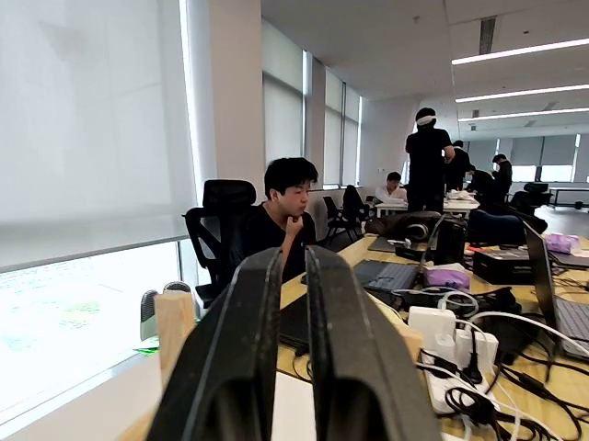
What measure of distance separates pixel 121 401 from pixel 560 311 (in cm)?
107.5

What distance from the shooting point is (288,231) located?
123.8 cm

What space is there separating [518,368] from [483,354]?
6.07 inches

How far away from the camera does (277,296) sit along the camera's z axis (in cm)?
7.1

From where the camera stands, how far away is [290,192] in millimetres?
1168

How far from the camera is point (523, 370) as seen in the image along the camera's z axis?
1.809 feet

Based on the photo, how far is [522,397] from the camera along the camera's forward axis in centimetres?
48.3

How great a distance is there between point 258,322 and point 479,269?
4.049ft

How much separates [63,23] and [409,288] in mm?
1731

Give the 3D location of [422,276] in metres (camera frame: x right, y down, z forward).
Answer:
(0.465, 0.137, 1.007)

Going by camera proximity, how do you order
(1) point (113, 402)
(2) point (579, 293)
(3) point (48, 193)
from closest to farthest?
(1) point (113, 402), (2) point (579, 293), (3) point (48, 193)

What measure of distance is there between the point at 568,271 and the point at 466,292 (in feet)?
2.098

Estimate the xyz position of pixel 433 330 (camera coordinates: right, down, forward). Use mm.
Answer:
(270, 178, 540)

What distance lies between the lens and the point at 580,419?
42.7 cm

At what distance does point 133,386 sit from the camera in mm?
506

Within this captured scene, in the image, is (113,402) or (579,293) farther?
(579,293)

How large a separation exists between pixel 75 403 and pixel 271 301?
594mm

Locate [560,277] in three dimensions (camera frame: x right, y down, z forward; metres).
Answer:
(1.020, 0.151, 1.060)

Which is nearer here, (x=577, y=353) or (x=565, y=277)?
(x=577, y=353)

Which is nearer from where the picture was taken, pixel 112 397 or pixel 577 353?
pixel 112 397

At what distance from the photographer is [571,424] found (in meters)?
0.421

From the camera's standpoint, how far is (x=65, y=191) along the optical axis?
1230 mm

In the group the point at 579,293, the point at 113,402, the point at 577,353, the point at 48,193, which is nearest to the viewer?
the point at 113,402
